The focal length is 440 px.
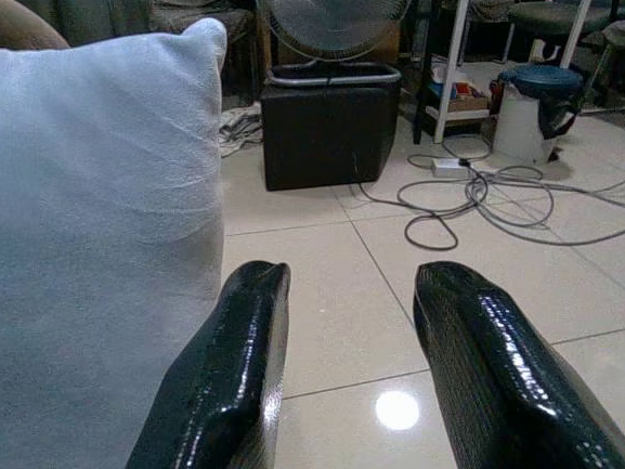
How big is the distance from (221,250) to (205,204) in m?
0.035

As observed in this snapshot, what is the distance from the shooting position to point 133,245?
0.215 metres

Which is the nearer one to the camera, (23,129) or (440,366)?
(440,366)

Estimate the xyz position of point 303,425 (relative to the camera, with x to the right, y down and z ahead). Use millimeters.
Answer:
(-15, 320, 737)

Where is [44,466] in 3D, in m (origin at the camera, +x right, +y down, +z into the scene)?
(-0.130, 0.112, 0.214)

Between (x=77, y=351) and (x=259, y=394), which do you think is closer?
(x=259, y=394)

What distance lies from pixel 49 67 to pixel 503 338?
0.234 m

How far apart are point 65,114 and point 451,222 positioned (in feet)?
3.773

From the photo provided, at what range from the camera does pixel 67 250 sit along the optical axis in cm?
20.4

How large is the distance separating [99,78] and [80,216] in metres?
0.064

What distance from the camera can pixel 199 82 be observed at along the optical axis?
21.8 centimetres

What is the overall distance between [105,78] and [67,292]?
10.1cm

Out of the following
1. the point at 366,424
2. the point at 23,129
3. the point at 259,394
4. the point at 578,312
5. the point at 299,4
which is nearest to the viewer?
the point at 259,394

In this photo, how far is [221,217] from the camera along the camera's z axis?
247mm

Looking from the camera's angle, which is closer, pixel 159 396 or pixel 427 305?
pixel 159 396

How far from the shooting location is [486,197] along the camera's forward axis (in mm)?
1360

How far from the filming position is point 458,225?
48.24 inches

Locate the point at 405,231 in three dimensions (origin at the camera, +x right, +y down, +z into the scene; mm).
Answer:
(254, -9, 1205)

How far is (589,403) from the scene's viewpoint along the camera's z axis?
59 millimetres

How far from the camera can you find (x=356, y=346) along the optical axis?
0.872 meters

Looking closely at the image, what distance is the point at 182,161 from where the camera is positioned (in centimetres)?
22.2

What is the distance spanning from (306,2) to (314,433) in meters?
1.089

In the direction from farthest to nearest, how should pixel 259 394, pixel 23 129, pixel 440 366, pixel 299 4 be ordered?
pixel 299 4 > pixel 23 129 > pixel 440 366 > pixel 259 394
